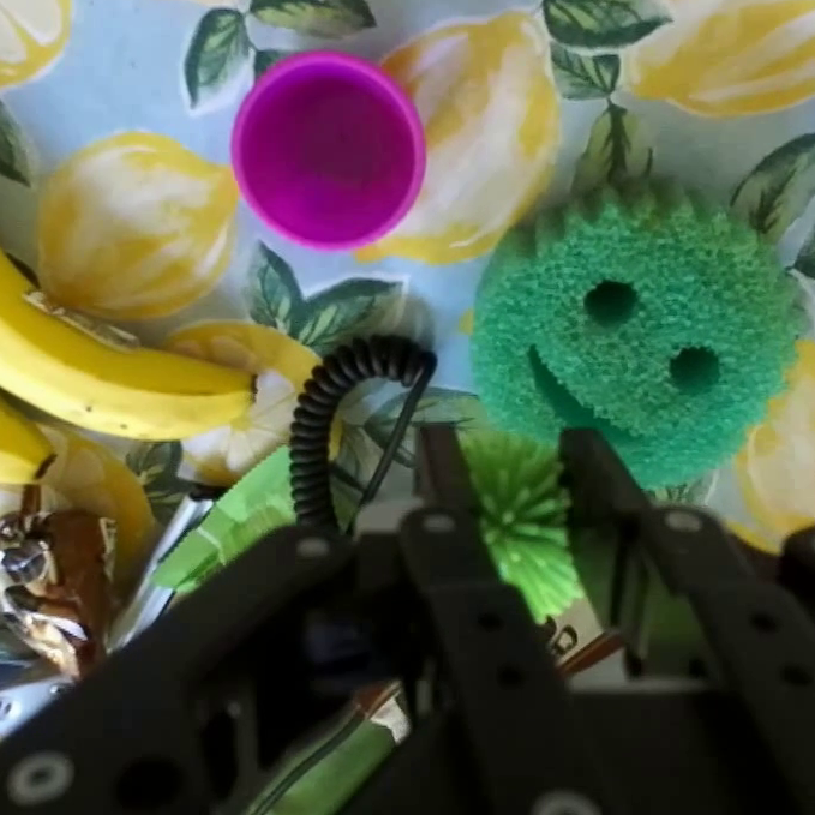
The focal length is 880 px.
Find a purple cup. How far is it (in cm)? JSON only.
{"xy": [329, 150], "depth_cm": 29.0}
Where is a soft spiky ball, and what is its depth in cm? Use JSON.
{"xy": [520, 515], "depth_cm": 16.2}
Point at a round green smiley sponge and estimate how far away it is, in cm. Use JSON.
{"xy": [641, 323], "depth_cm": 26.5}
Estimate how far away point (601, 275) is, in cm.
26.1
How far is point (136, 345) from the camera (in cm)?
32.9
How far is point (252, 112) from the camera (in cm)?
26.9
